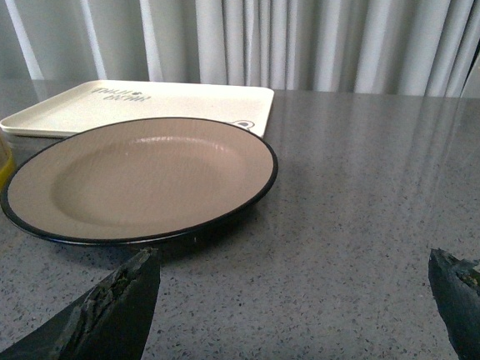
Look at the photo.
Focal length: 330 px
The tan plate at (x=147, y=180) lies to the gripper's left.
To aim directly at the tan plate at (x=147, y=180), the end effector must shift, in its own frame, down.
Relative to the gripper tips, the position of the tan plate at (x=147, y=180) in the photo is higher.
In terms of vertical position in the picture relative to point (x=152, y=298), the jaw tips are further up.
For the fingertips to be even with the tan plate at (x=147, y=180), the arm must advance 21 centimetres.
